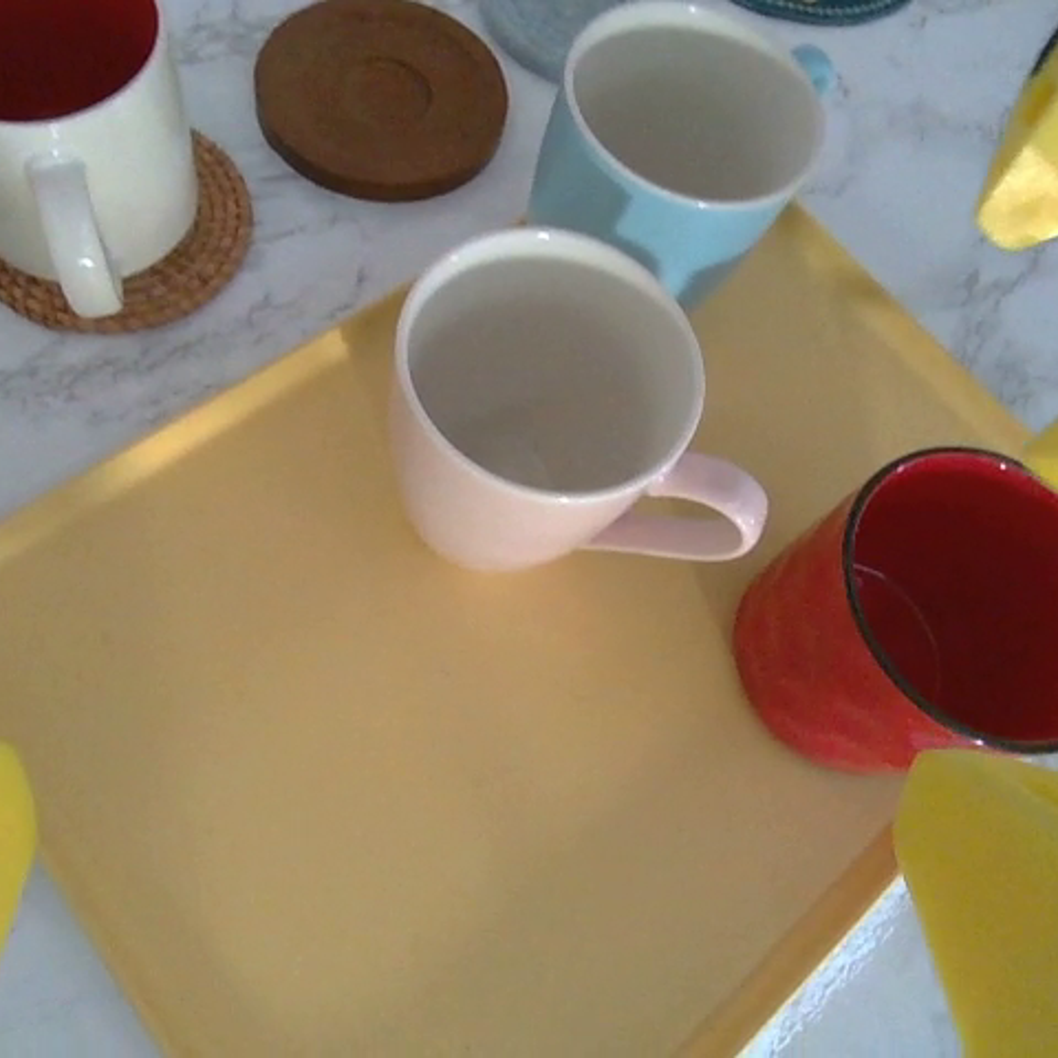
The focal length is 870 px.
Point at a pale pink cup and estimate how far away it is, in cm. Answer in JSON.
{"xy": [547, 397], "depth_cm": 29.3}
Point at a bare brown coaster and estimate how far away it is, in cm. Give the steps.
Position in the image: (382, 93)
Edge pixels: (254, 101), (508, 101)
Size in pixels = 508 - 254 = 254 px
Actual size ≈ 10.9 cm
Distance from the camera = focal length · actual size / size in pixels = 870 · 10.9 / 254 = 37.3 cm
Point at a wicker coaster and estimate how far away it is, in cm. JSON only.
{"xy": [206, 221], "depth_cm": 33.9}
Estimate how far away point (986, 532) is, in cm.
27.2
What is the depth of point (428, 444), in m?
0.21
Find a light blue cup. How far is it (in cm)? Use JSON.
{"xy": [691, 133], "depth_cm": 30.9}
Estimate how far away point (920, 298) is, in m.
0.39
